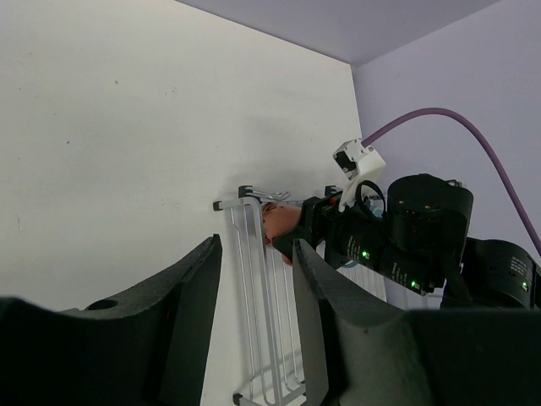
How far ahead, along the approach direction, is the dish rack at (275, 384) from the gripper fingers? I'd say 1.6 centimeters.
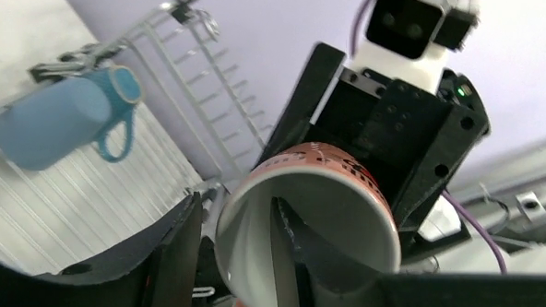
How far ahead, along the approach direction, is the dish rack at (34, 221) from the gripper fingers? I'd say 13.1 centimeters.
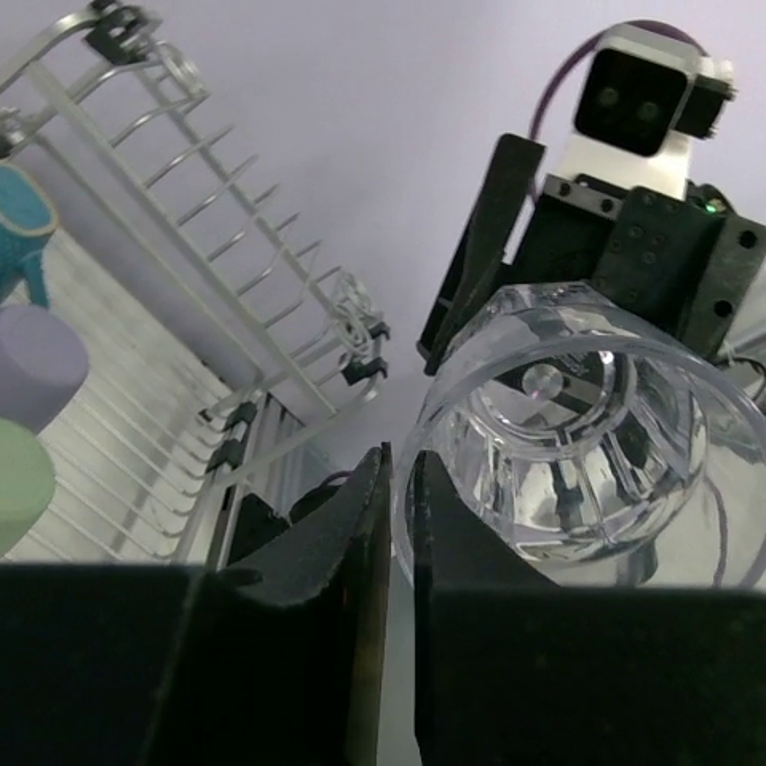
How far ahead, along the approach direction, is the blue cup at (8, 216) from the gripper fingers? I'd say 22.0 centimeters.
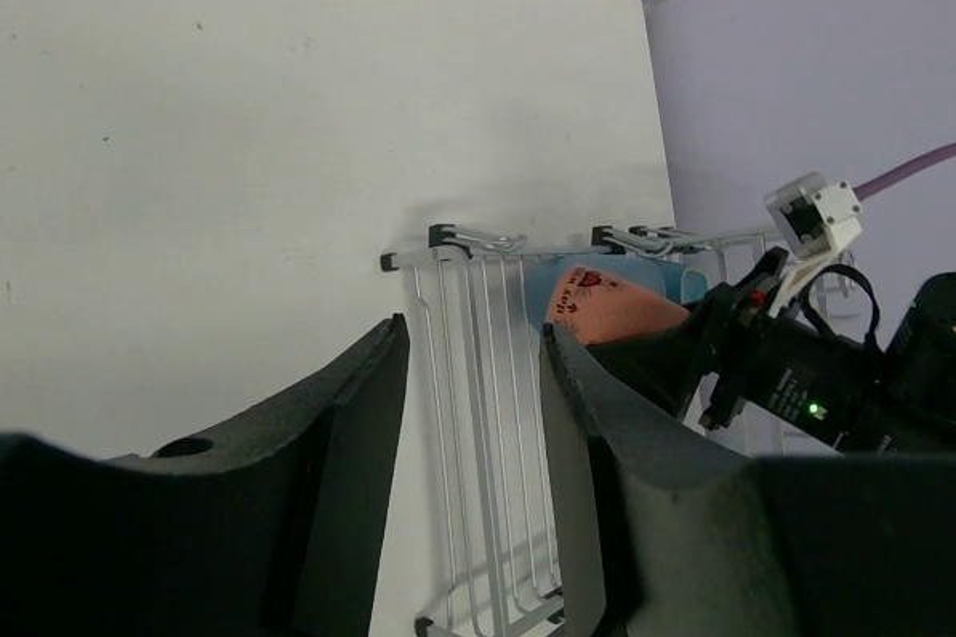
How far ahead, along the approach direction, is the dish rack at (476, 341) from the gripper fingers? I'd say 21.3 centimeters.
